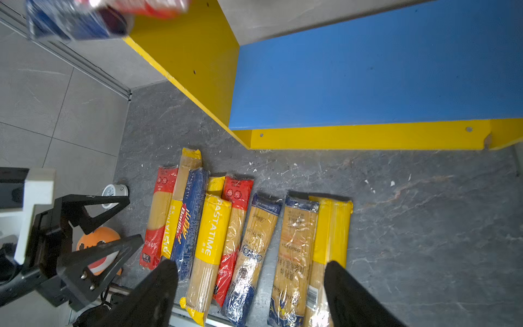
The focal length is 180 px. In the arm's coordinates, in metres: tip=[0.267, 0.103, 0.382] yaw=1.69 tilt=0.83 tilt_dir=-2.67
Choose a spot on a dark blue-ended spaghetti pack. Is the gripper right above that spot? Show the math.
Dark blue-ended spaghetti pack: at (76, 25)
Where the gripper would land: (303, 233)
Offset right in the picture ≈ -0.106 m
Offset up in the picture ≈ 0.143 m
Picture right, in the arm's axes = (cos(yaw), sin(yaw)) = (cos(1.69), sin(1.69)) = (-0.119, 0.993)
Picture up, in the arm's axes = (-sin(yaw), cos(yaw)) = (-0.993, -0.119)
Move = offset right * picture right + offset up * picture up = -0.106 * (-0.119, 0.993) + 0.143 * (-0.993, -0.119) = (-0.129, -0.122) m
Goal = tip + move = (0.267, 0.103) + (-0.129, -0.122) = (0.138, -0.019) m
Length of the move = sqrt((-0.129)^2 + (-0.122)^2) = 0.178 m
Lined up (within 0.02 m)? 0.178 >= 0.02, so no
